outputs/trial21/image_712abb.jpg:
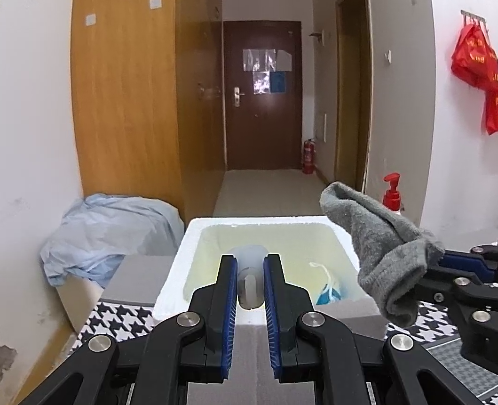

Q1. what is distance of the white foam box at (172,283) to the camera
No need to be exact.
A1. About 0.2 metres.

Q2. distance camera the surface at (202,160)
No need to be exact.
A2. About 2.0 metres.

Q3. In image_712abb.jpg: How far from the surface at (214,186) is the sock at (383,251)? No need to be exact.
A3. About 2.6 metres.

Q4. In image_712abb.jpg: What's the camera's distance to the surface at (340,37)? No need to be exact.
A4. About 2.4 metres.

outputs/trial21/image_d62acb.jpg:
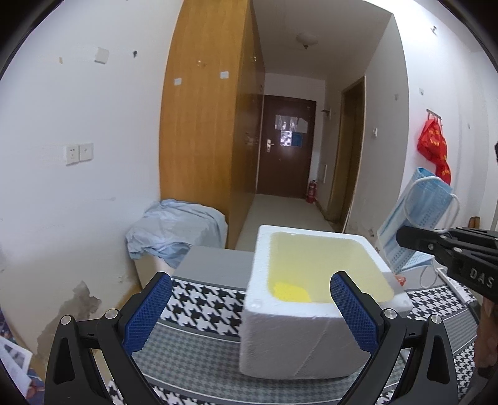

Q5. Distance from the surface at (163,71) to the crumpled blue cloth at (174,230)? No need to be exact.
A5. About 1.2 metres.

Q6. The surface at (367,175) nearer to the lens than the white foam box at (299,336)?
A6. No.

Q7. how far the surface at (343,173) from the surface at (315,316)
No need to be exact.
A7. About 2.8 metres.

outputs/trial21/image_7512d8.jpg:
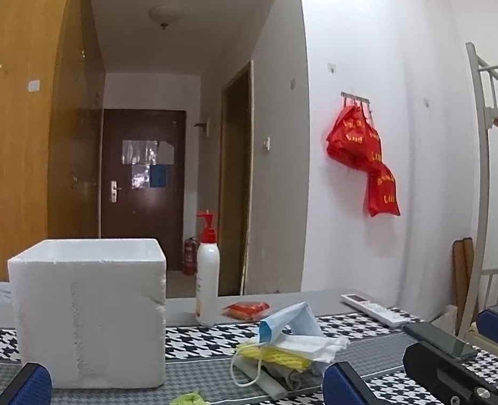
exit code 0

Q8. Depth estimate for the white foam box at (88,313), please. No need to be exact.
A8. About 0.3 metres.

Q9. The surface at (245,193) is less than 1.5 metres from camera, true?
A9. No.

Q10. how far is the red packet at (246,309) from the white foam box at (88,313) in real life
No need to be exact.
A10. About 0.4 metres.

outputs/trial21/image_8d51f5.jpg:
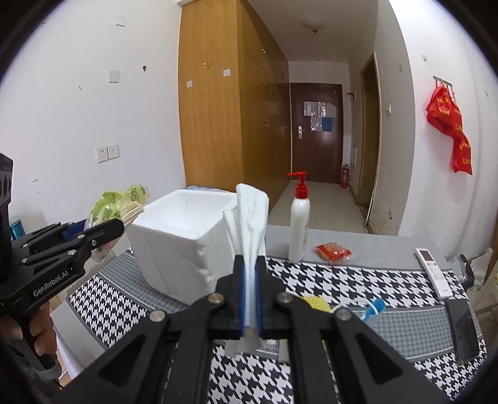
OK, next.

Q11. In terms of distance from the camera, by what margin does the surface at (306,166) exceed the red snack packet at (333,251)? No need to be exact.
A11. About 3.3 metres.

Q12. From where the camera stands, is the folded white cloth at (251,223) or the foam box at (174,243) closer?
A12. The folded white cloth.

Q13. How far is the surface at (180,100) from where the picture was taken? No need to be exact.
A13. About 1.4 metres.

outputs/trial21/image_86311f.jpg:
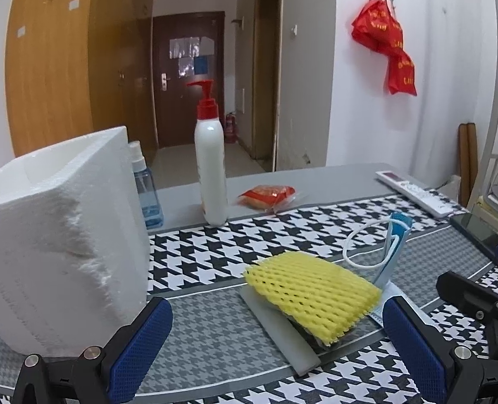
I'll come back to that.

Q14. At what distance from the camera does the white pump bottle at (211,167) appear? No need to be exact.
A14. About 0.3 metres.

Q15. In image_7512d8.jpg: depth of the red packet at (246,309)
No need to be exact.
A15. About 0.6 metres.

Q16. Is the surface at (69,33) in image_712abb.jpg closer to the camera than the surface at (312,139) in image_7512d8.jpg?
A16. Yes.

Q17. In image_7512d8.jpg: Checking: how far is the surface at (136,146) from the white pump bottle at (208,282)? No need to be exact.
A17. About 3.7 metres.

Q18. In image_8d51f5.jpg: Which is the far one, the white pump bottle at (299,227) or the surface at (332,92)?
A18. The surface at (332,92).

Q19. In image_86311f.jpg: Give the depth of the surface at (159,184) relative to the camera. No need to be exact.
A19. About 2.5 metres.

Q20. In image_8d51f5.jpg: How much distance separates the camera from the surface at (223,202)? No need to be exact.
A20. About 0.4 metres.

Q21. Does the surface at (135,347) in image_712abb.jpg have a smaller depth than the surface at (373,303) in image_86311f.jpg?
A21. Yes.

